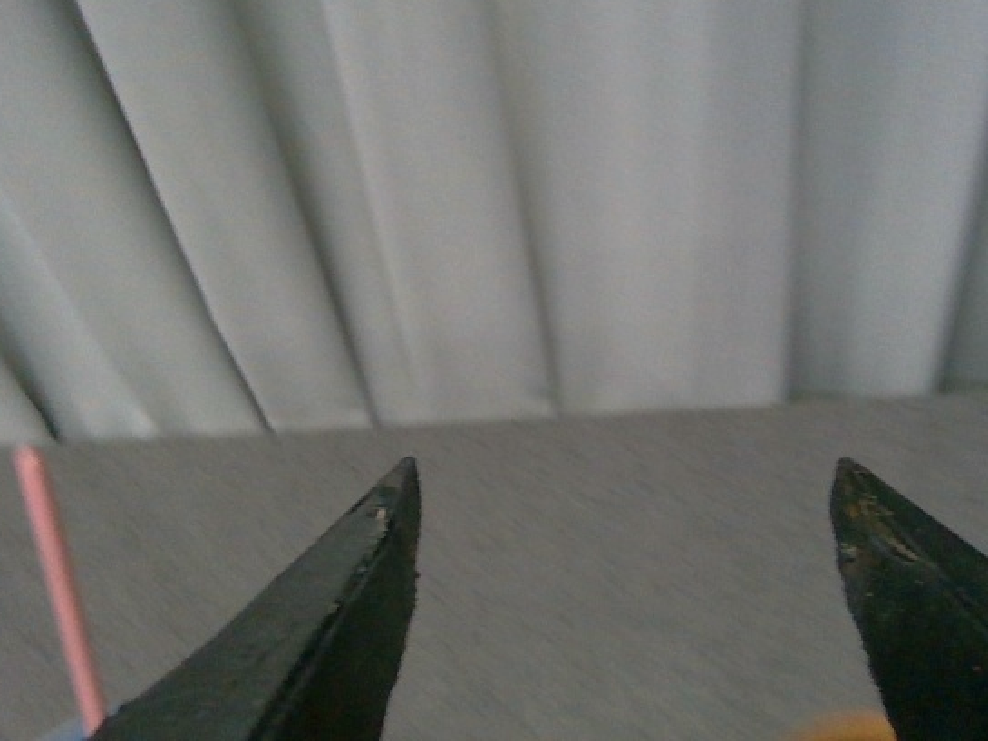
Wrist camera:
Still short of the thin salmon-pink chopstick at pixel [28, 461] after the jaws advance 200 mm straight ahead?
Nope

How far do the fingertips need to slide left or right to match up with the thin salmon-pink chopstick at pixel [28, 461]?
That's 188 mm left.

